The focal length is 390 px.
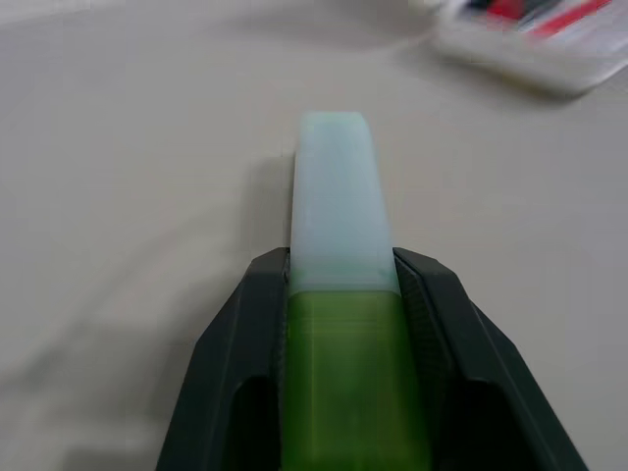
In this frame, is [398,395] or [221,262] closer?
[398,395]

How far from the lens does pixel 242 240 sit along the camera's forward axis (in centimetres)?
13.0

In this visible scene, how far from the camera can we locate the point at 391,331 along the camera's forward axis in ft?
0.249

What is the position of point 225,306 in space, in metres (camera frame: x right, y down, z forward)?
(-0.016, 0.013, 0.071)

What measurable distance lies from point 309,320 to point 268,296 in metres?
0.011

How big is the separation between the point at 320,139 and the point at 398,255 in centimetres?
5.0

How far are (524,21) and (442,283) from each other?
207 mm

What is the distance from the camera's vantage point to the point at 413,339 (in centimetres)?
7.4

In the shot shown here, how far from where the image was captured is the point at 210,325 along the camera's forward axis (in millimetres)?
67

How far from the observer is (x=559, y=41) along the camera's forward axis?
19.3 centimetres

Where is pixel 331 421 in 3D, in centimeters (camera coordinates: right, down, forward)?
(0.3, 3.1, 6.5)

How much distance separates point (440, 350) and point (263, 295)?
0.033 m

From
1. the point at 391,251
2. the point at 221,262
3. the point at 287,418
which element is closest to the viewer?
the point at 287,418

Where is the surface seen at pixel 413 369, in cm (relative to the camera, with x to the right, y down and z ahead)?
(1.9, 2.5, 7.2)

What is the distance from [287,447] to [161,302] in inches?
2.58

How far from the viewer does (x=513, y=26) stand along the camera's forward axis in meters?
0.209

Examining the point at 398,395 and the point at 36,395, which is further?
the point at 36,395

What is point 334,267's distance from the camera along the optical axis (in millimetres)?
87

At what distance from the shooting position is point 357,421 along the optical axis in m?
0.065

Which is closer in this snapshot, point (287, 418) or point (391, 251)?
point (287, 418)

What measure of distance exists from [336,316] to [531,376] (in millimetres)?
35

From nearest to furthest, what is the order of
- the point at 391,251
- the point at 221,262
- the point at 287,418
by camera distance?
the point at 287,418 → the point at 391,251 → the point at 221,262

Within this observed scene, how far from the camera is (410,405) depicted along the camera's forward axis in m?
0.067
